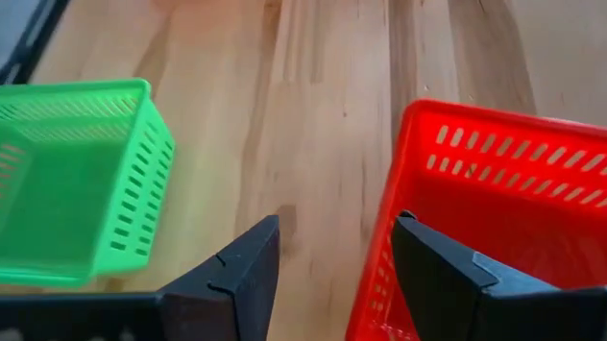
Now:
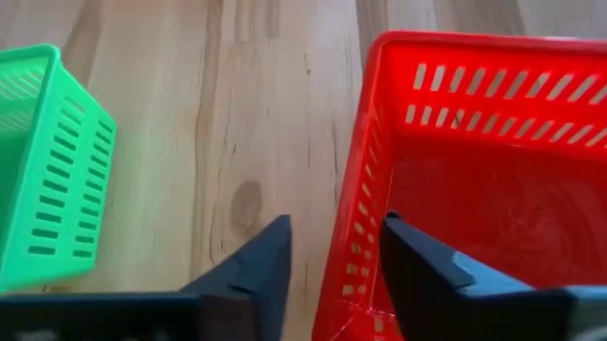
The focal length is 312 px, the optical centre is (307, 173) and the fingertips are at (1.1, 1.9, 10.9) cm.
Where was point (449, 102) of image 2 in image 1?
[464, 156]
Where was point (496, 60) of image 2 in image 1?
[505, 130]
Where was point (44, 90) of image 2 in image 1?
[136, 117]
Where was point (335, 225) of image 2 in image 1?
[367, 252]
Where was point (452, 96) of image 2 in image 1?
[468, 152]
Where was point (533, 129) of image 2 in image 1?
[535, 185]
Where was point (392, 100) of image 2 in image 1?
[417, 149]
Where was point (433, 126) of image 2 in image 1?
[450, 173]
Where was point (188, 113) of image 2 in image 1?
[237, 140]
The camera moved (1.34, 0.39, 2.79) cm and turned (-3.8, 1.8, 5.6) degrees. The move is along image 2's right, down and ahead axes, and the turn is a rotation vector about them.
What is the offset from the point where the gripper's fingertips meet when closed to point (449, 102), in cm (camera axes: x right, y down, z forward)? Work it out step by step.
Same point in image 1: (464, 156)
Lens distortion: small
Corrected for the turn = (464, 156) rotated by (3.8, -1.8, -5.6) degrees = (450, 121)
Disparity in y = 121 - 102 = 19 px
Pixels from centre = 121 - 173 = -52 px
Depth = (focal length * move down - pixels from centre * move ahead) / disparity = (312 * 0.39 - (-52) * 2.79) / 19 = (121.68 - (-145.08)) / 19 = 266.76 / 19 = 14.0 cm
Right of the camera = (x - centre x) * depth / focal length = (449 - 307) * 14.0 / 312 = 6.4 cm
Down from the camera = (y - centre y) * depth / focal length = (102 - 173) * 14.0 / 312 = -3.2 cm
From the fingertips = (right, down, depth) - fingertips = (6.4, -3.2, 14.0) - (1.1, 1.9, 10.9) = (5.3, -5.1, 3.1) cm
If I closed now, would that point be between the fingertips? no
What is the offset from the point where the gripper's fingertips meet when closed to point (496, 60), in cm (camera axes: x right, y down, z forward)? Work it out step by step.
Same point in image 1: (505, 130)
Lens distortion: small
Corrected for the turn = (505, 130) rotated by (3.8, -1.8, -5.6) degrees = (488, 91)
Disparity in y = 91 - 60 = 31 px
Pixels from centre = 91 - 173 = -82 px
Depth = (focal length * move down - pixels from centre * move ahead) / disparity = (312 * 0.39 - (-82) * 2.79) / 31 = (121.68 - (-228.78)) / 31 = 350.46 / 31 = 11.3 cm
Right of the camera = (x - centre x) * depth / focal length = (496 - 307) * 11.3 / 312 = 6.8 cm
Down from the camera = (y - centre y) * depth / focal length = (60 - 173) * 11.3 / 312 = -4.1 cm
From the fingertips = (right, down, depth) - fingertips = (6.8, -4.1, 11.3) - (1.1, 1.9, 10.9) = (5.7, -6.0, 0.4) cm
If I closed now, would that point be between the fingertips? no
